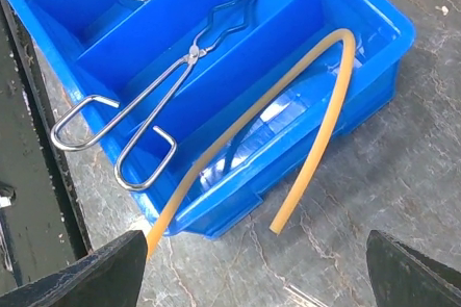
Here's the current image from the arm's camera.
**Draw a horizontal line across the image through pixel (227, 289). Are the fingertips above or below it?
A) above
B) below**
A

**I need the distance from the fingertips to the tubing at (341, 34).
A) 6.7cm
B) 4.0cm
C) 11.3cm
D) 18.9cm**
D

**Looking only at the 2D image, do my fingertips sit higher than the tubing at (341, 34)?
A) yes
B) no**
B

